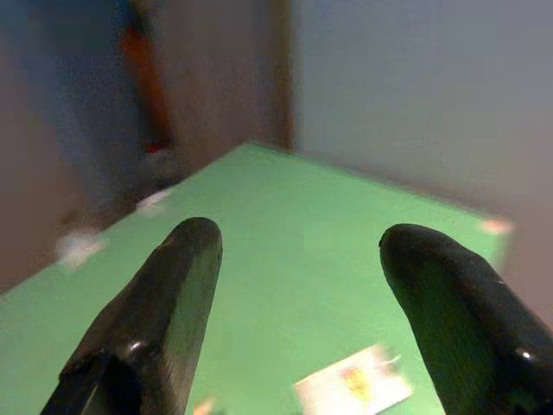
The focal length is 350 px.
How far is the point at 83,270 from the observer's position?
1.602 feet

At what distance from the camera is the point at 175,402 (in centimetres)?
6.4

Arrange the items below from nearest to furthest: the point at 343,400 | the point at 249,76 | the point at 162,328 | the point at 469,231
the point at 162,328 < the point at 343,400 < the point at 469,231 < the point at 249,76

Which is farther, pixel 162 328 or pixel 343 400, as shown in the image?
pixel 343 400

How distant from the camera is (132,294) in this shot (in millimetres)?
64

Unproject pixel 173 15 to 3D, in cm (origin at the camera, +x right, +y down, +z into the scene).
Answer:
(-26.2, -46.4, 84.0)

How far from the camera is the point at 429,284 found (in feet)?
0.248

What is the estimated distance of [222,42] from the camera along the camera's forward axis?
81.0cm

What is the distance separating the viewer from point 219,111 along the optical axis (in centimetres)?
91.4

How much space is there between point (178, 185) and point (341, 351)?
17.65 inches

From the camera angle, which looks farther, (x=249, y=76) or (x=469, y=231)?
(x=249, y=76)

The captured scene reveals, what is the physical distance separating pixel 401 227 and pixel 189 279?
0.192 feet

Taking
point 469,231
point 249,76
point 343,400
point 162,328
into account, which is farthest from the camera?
point 249,76

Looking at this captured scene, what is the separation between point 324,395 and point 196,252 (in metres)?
0.307

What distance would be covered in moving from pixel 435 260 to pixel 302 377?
31.2 cm

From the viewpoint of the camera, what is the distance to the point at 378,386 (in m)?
0.333

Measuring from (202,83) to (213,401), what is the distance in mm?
768

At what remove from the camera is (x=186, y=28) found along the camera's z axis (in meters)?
0.841

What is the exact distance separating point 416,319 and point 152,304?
60mm

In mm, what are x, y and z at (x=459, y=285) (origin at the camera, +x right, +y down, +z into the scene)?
(34, 15, 66)

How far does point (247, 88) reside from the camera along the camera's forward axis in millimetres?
837

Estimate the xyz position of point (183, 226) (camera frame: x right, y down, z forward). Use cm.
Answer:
(-2.6, 0.5, 9.4)
